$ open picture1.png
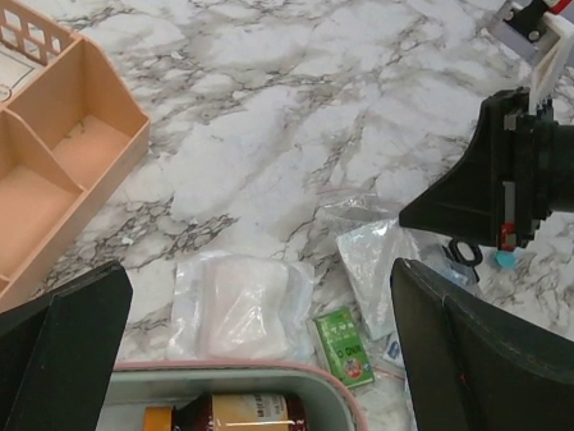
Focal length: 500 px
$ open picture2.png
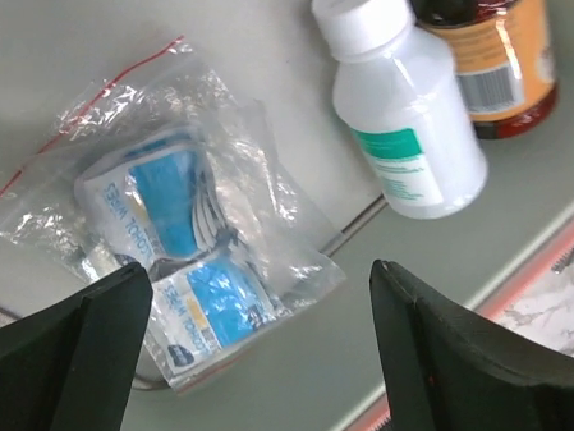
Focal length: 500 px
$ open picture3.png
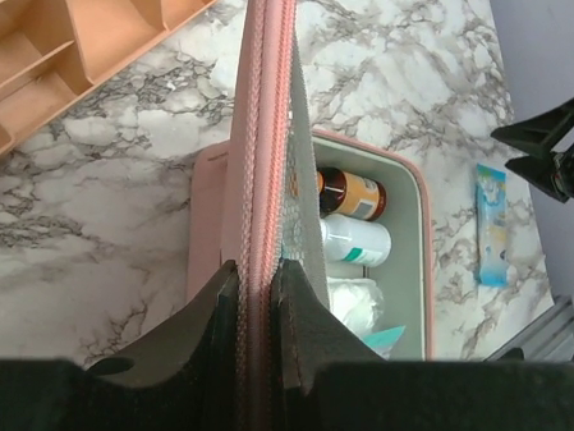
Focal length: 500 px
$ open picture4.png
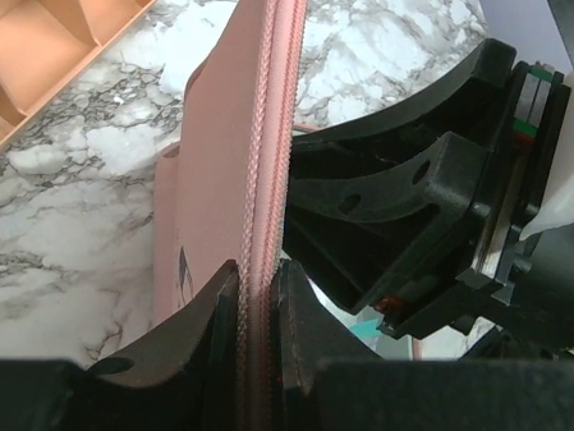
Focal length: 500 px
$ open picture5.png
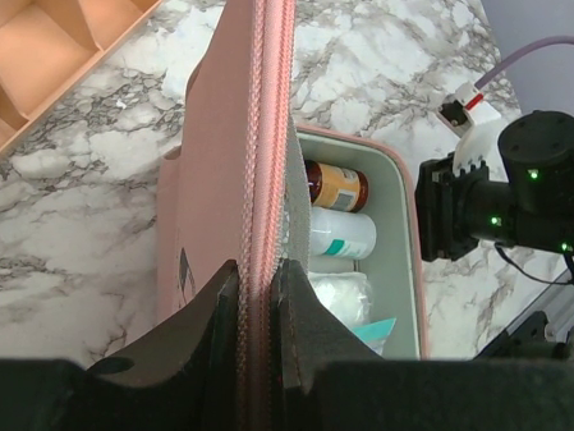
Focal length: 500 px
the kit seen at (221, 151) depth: 16.3 cm
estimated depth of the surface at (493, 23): 82.8 cm
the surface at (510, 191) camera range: 44.4 cm
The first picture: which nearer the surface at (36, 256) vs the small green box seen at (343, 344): The surface at (36, 256)
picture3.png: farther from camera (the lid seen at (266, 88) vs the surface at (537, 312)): The surface at (537, 312)
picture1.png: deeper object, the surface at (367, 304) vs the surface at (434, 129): The surface at (434, 129)
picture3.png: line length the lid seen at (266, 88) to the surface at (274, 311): 5.8 cm
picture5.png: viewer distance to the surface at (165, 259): 39.3 cm
